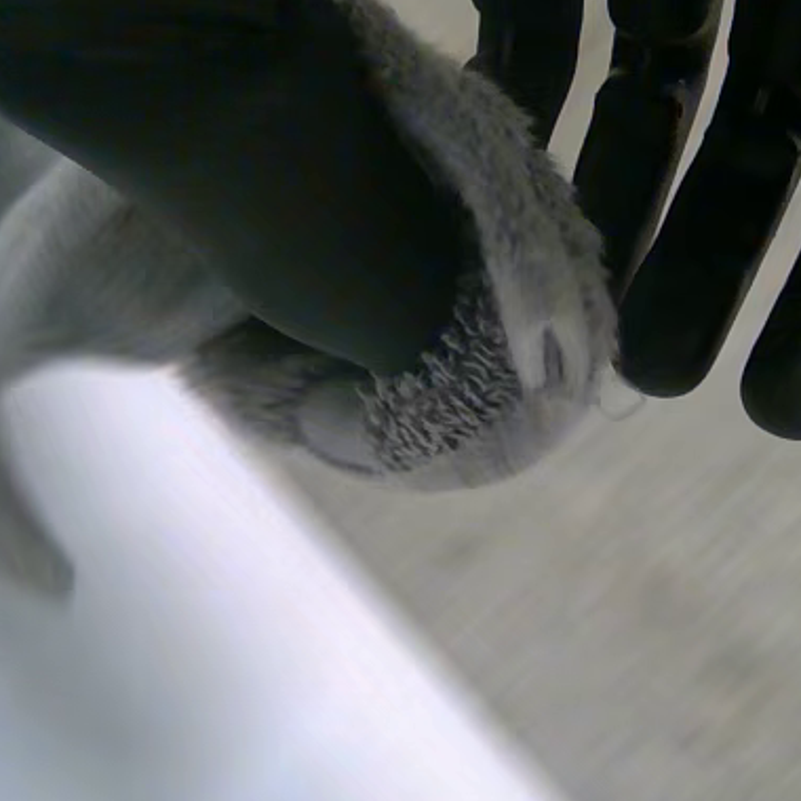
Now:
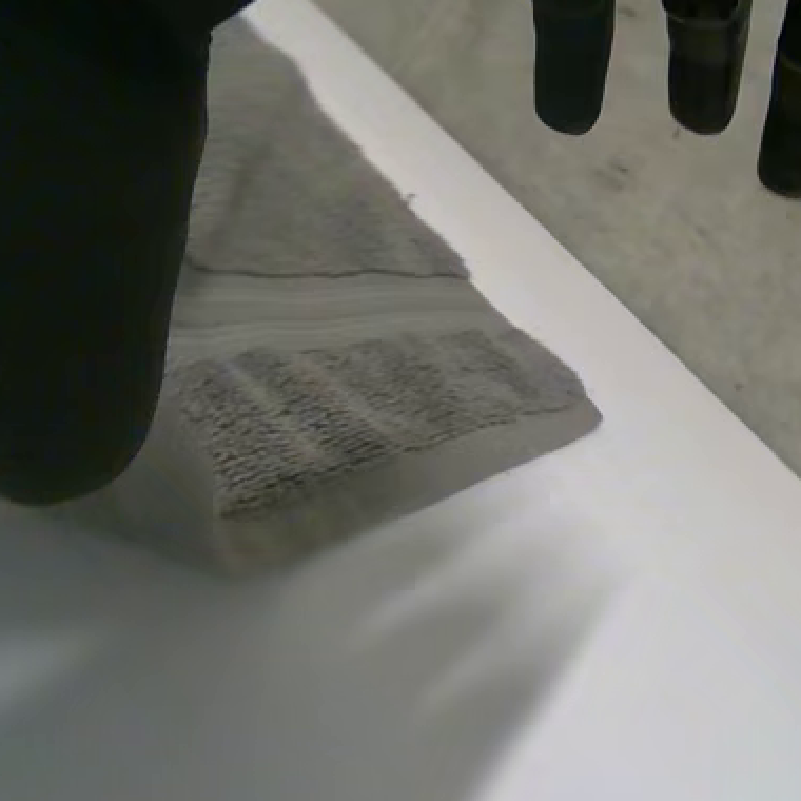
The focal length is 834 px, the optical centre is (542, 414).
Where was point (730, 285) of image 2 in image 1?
[539, 723]
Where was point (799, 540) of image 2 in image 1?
out of view
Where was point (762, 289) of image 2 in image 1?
[573, 732]
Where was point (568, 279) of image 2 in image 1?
[346, 727]
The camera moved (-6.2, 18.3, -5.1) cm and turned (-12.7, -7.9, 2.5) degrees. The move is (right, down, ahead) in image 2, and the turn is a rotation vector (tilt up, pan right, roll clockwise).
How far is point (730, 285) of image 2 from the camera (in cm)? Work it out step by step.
Match in image 1: (539, 723)
Lens distortion: small
Without the rotation = (539, 723) rotated by (12.7, 7.9, -2.5) degrees = (661, 525)
Shift in y = 525 − 285 = 240 px
Pixels from centre = 525 − 414 = 111 px
Depth = (focal length × move down − pixels from centre × move ahead) ÷ shift = (834 × 18.3 − 111 × (-5.1)) ÷ 240 = (15262.2 − (-566.1)) ÷ 240 = 15828.3 ÷ 240 = 66.0 cm
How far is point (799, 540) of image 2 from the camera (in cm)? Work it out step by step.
Match in image 1: out of view, so can't triangulate
Estimated depth ≈ 52.4 cm
